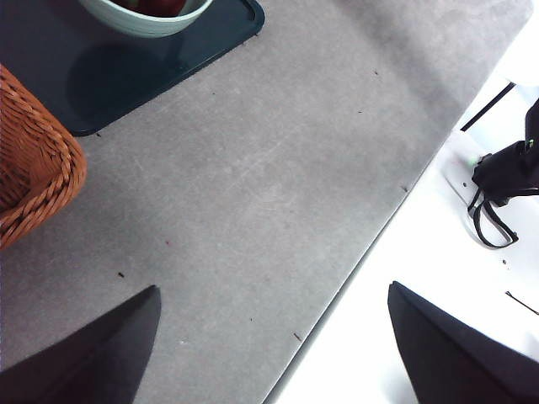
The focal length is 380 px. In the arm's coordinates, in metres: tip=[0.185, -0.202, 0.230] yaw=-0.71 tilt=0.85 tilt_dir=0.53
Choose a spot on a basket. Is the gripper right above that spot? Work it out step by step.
Basket: pixel (42, 159)
Spot straight below the gripper: (187, 345)
Gap right in the picture ≈ -0.117 m
Gap up in the picture ≈ 0.116 m
Picture right, in the arm's axes = (cos(yaw), sin(yaw)) = (cos(-0.71), sin(-0.71)) = (0.758, -0.652)
Picture up, in the arm's axes = (-sin(yaw), cos(yaw)) = (0.652, 0.758)
Move = gap right × picture right + gap up × picture up = -0.117 × (0.758, -0.652) + 0.116 × (0.652, 0.758) = (-0.013, 0.164) m
New position = tip + move = (0.185, -0.202) + (-0.013, 0.164) = (0.172, -0.038) m
Length of the move = √((-0.013)² + 0.164²) = 0.165 m
Lined up (within 0.02 m)? 0.165 ≥ 0.02, so no
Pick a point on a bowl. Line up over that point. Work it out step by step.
Bowl: pixel (136, 24)
Spot straight below the gripper: (187, 345)
Gap right in the picture ≈ -0.070 m
Gap up in the picture ≈ 0.217 m
Picture right, in the arm's axes = (cos(yaw), sin(yaw)) = (cos(-0.71), sin(-0.71)) = (0.758, -0.652)
Picture up, in the arm's axes = (-sin(yaw), cos(yaw)) = (0.652, 0.758)
Move = gap right × picture right + gap up × picture up = -0.070 × (0.758, -0.652) + 0.217 × (0.652, 0.758) = (0.088, 0.210) m
New position = tip + move = (0.185, -0.202) + (0.088, 0.210) = (0.273, 0.008) m
Length of the move = √(0.088² + 0.210²) = 0.228 m
Lined up before the move (within 0.02 m)? 0.228 ≥ 0.02, so no
